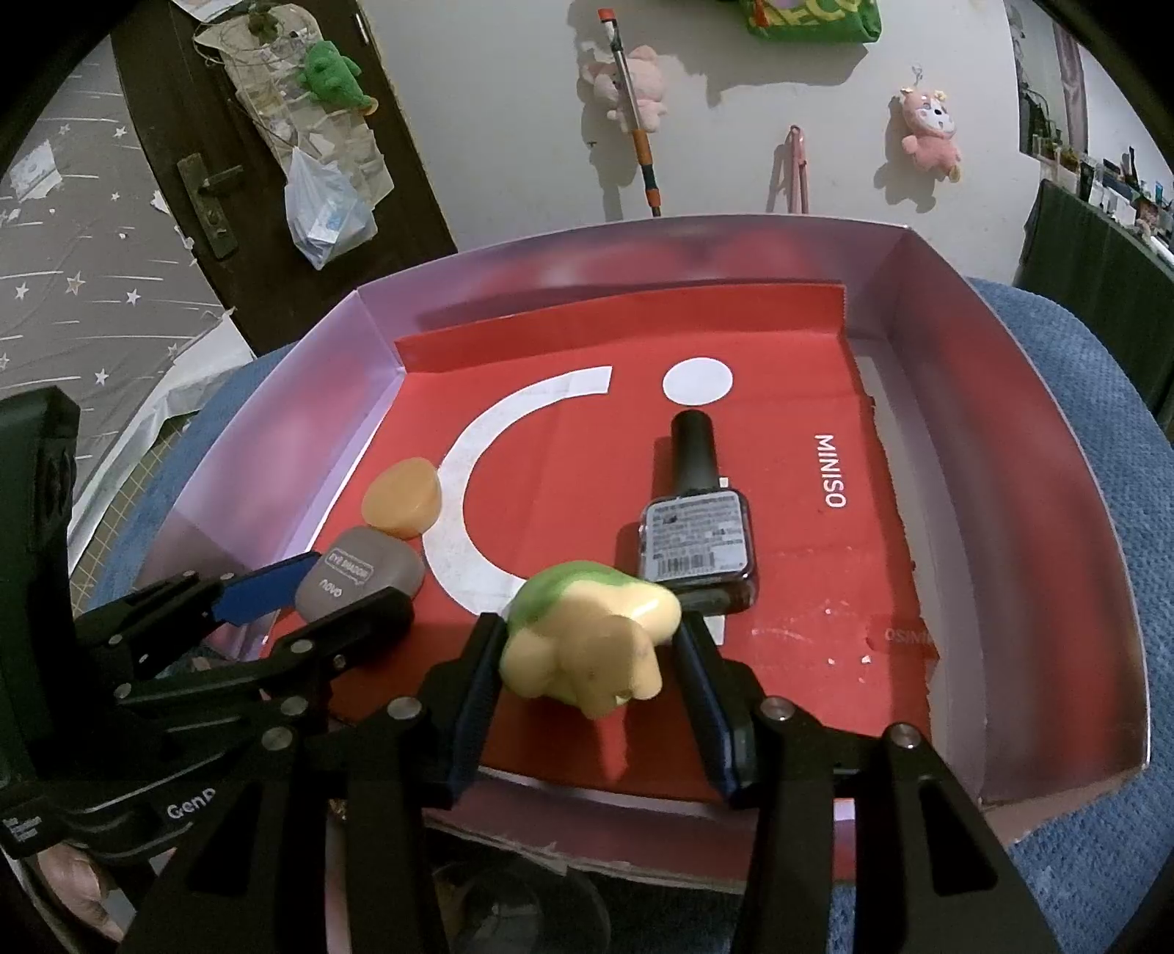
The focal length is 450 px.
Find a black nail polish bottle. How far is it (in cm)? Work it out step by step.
Pixel: (695, 534)
Edges: (642, 514), (748, 510)
Span in pixels = √((748 - 642)² + (514 - 510)²) = 106 px
Actual span ≈ 3.3 cm
Distance from the camera = focal length · actual span / span in pixels = 450 · 3.3 / 106 = 14.0 cm
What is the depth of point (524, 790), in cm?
11.3
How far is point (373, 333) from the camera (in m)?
0.25
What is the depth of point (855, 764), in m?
0.06
